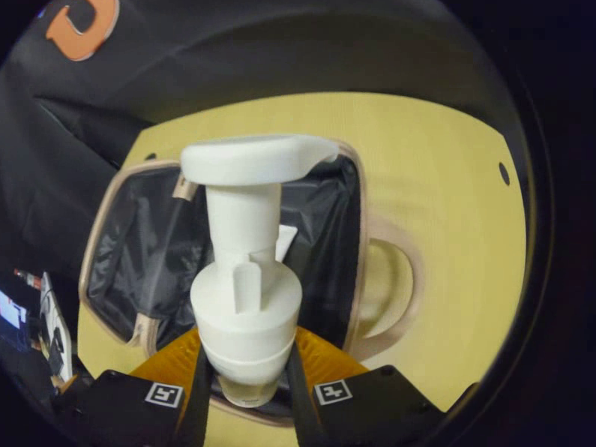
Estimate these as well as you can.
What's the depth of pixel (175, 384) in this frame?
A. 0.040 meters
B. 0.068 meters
B

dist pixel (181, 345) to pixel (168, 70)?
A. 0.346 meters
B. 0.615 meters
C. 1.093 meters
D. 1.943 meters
B

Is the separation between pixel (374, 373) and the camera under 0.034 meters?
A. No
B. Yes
A

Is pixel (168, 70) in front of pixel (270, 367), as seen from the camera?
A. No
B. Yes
A

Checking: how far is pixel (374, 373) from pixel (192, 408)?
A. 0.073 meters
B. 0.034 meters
A

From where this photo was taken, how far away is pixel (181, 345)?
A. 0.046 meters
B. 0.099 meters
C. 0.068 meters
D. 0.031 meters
B

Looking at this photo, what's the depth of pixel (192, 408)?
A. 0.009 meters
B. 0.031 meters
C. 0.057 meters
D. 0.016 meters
C

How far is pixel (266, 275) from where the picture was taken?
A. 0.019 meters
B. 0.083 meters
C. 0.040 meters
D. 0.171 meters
B

